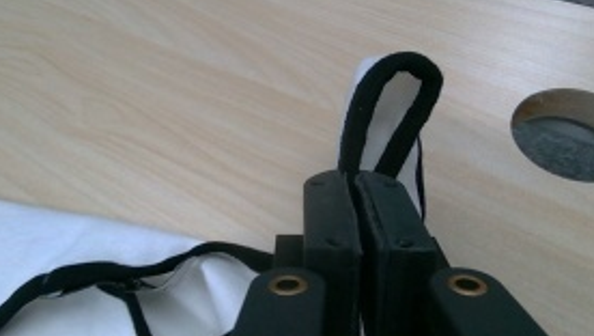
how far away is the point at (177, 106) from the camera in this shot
9.1 in

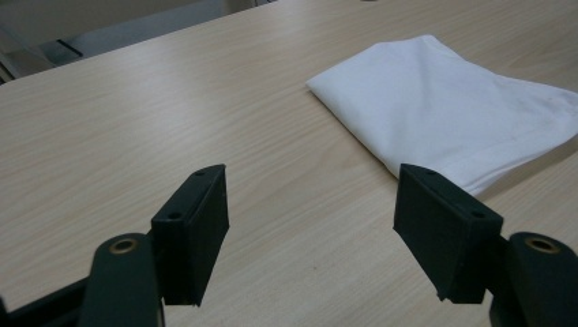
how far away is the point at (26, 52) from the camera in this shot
56.4 in

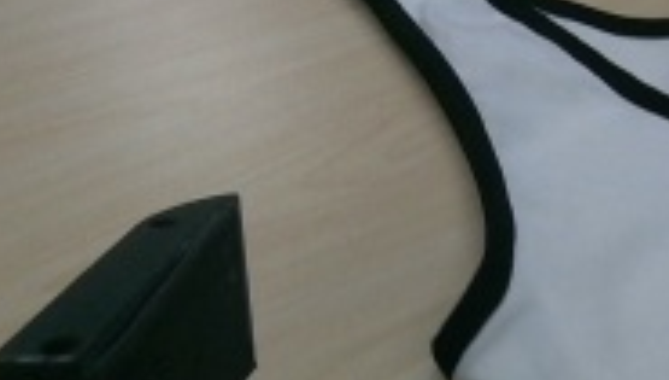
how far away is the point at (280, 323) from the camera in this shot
8.0 in

